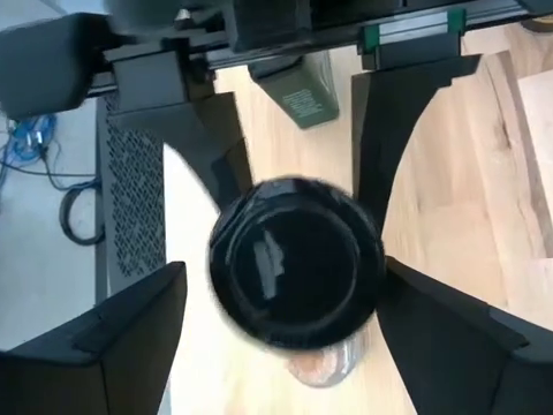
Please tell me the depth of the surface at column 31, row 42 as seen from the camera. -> About 0.108 m
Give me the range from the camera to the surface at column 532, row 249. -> About 0.337 m
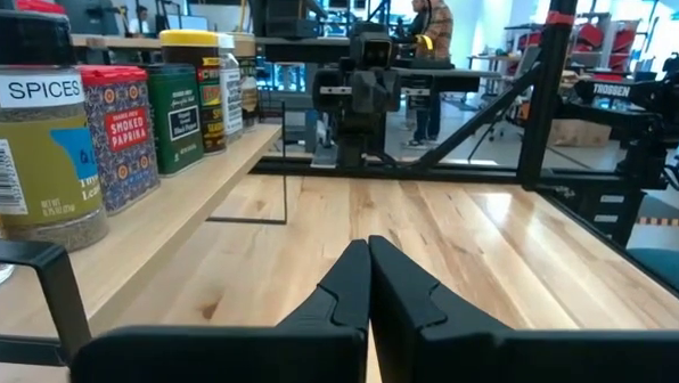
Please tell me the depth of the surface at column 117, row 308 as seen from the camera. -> About 0.158 m
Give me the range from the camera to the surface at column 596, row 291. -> About 0.414 m
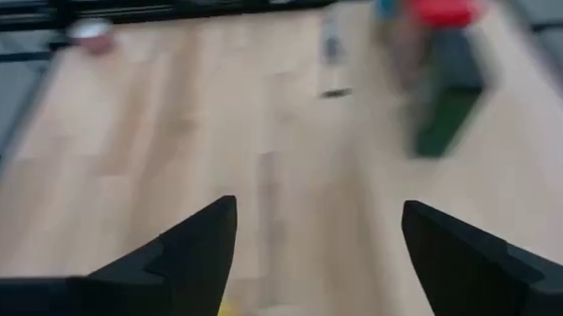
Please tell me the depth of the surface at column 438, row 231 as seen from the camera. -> About 0.084 m
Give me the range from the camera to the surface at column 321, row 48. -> About 0.563 m
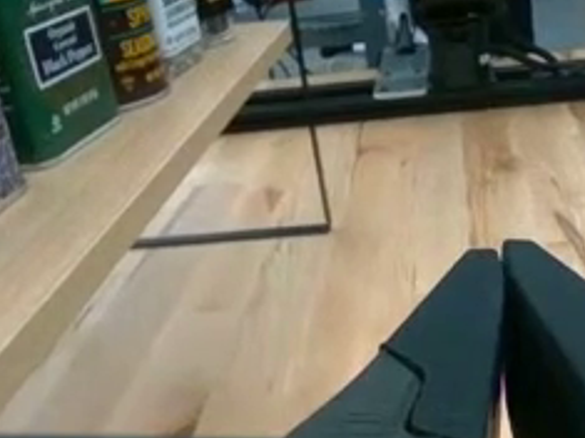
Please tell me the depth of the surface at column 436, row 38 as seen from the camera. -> About 0.745 m
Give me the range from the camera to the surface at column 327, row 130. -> About 0.742 m
